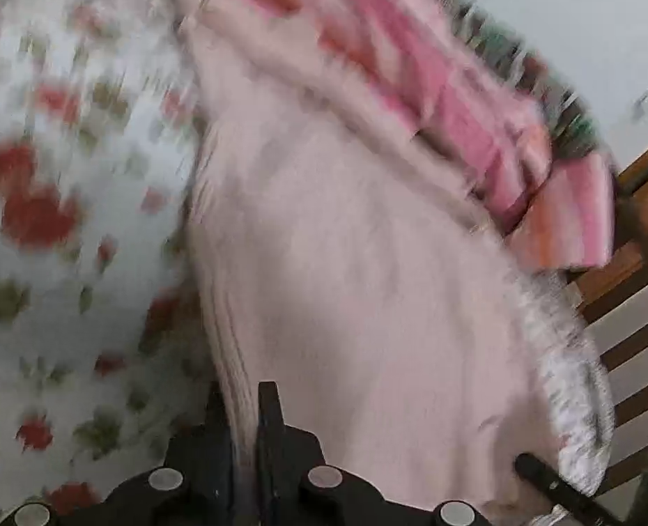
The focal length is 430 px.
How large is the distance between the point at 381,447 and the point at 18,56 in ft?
0.71

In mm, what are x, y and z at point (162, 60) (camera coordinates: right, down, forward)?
(-79, -107, 194)

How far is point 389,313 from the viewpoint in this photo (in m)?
0.21

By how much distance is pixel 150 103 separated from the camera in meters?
0.16

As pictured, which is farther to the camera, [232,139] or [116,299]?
[232,139]

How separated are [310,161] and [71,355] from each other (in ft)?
0.56

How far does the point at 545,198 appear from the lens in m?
0.76

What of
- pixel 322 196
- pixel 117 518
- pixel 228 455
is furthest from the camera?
pixel 322 196

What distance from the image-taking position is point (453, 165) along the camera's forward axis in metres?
0.72

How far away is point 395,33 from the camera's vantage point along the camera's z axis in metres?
0.53

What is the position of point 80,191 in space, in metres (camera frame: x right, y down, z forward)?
(-0.075, -0.023, 0.117)

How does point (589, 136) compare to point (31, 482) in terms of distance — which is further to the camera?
point (589, 136)

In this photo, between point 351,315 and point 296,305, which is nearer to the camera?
point 296,305

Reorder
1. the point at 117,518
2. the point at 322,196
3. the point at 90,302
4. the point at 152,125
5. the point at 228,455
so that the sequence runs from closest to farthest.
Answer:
the point at 117,518 < the point at 228,455 < the point at 90,302 < the point at 152,125 < the point at 322,196

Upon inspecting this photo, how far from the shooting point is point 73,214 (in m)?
0.11

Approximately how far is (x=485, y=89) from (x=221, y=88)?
58.5 cm

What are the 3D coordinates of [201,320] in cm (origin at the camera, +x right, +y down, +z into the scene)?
(-4.0, 1.9, 13.7)

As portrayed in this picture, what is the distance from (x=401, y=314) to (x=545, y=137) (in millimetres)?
753

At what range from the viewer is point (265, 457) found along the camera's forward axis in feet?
0.28

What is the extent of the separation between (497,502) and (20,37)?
36.3 cm

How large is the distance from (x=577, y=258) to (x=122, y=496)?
0.81 meters

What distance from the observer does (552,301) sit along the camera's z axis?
783 mm

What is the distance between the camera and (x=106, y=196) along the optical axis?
12.4 cm
